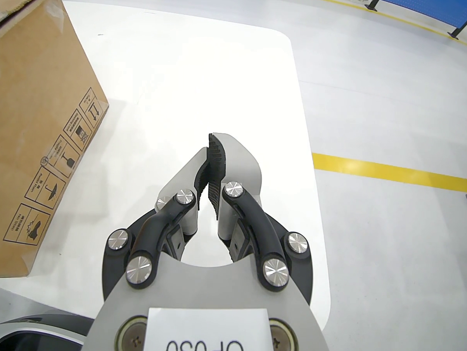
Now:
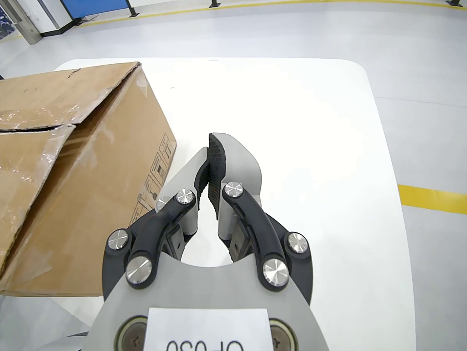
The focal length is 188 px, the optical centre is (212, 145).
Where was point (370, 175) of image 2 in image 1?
[286, 120]
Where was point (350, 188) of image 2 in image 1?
[270, 130]
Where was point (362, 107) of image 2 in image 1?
[284, 69]
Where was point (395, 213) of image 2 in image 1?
[303, 148]
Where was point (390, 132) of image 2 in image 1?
[310, 110]
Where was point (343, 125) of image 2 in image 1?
[267, 82]
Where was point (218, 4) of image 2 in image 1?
out of view
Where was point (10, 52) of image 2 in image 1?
out of view
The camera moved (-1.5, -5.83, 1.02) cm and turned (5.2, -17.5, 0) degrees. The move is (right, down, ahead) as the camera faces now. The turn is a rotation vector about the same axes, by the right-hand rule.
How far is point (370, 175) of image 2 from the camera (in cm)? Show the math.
Match in image 1: (286, 120)
Lens distortion: too large to triangulate
Depth ~ 25.0 cm
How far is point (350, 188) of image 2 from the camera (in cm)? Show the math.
Match in image 1: (270, 130)
Lens distortion: too large to triangulate
Depth ~ 24.6 cm
